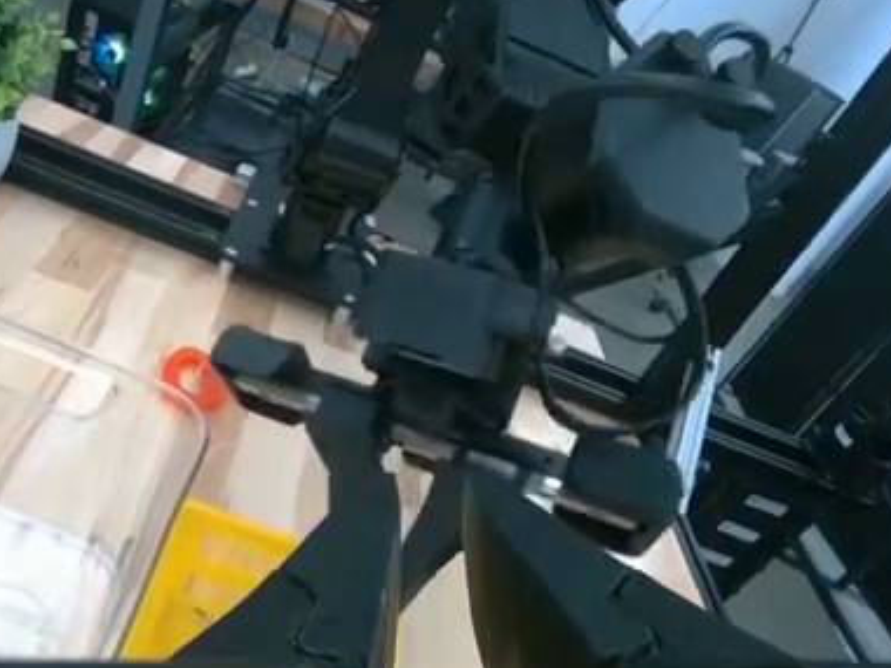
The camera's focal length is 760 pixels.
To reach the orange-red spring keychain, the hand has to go left.
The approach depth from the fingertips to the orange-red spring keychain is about 15.6 in.
